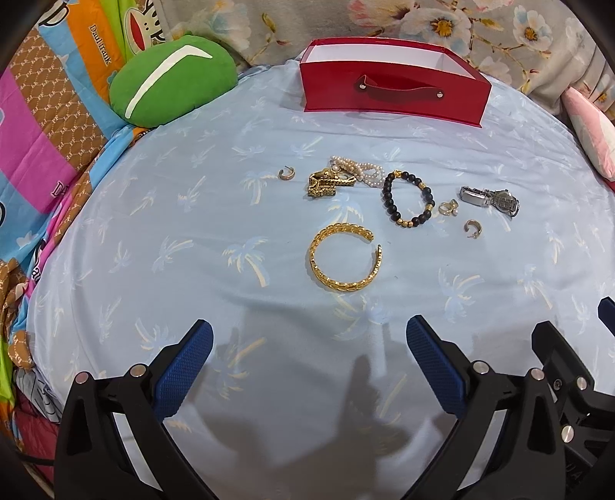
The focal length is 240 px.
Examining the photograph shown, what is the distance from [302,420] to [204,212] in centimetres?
21.6

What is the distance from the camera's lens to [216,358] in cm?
15.1

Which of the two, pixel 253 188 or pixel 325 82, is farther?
pixel 325 82

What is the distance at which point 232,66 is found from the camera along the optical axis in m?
0.493

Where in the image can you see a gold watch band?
(327, 184)

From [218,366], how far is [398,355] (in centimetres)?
12.6

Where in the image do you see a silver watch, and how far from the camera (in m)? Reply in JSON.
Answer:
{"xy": [490, 199], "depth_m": 0.194}

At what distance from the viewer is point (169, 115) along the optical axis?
441 millimetres

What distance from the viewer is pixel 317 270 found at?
179mm

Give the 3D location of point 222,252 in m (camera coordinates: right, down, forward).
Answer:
(-0.076, 0.003, 0.202)

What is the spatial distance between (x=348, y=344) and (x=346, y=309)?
26 mm

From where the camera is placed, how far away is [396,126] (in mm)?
299

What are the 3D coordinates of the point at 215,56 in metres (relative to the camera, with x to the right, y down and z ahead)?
(-0.249, -0.526, 0.448)

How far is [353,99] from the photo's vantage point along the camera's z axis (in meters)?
0.325

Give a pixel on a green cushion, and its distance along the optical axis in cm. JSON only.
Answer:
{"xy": [173, 81], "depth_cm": 40.2}

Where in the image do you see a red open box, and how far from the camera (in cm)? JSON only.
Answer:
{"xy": [392, 92], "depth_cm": 27.1}

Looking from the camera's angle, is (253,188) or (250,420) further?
(253,188)

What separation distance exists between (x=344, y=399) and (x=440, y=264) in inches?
4.96

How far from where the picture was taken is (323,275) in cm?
17.5

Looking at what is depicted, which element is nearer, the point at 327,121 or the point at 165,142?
the point at 327,121

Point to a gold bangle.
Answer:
[345,260]

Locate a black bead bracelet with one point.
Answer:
(408, 197)

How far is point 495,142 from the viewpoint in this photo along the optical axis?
0.889 ft
